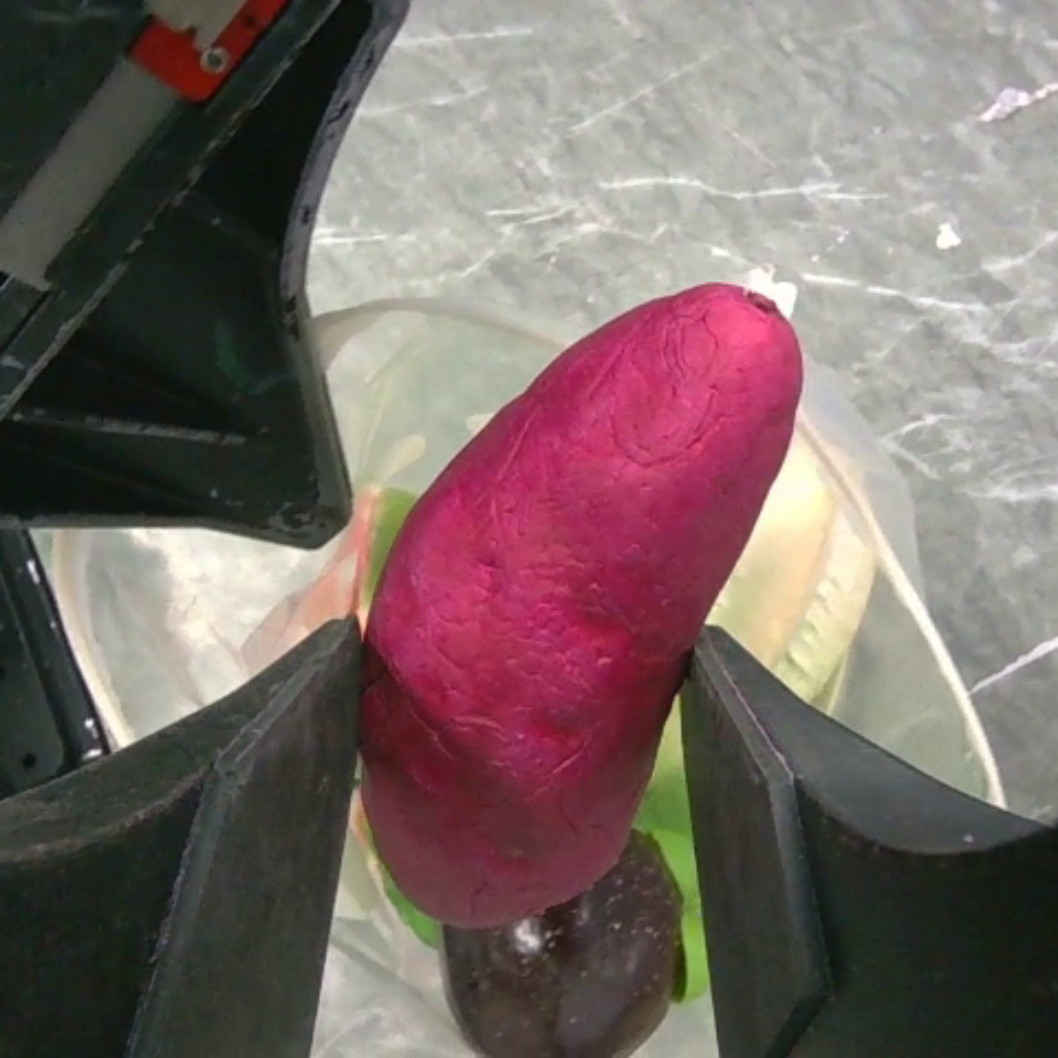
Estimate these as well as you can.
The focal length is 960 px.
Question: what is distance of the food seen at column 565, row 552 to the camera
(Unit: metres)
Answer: Roughly 0.12 m

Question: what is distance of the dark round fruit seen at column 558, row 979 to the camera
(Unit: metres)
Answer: Roughly 0.21 m

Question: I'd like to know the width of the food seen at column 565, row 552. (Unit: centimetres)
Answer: Roughly 4 cm

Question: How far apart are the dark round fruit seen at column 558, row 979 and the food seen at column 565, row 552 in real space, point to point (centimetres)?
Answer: Roughly 13 cm

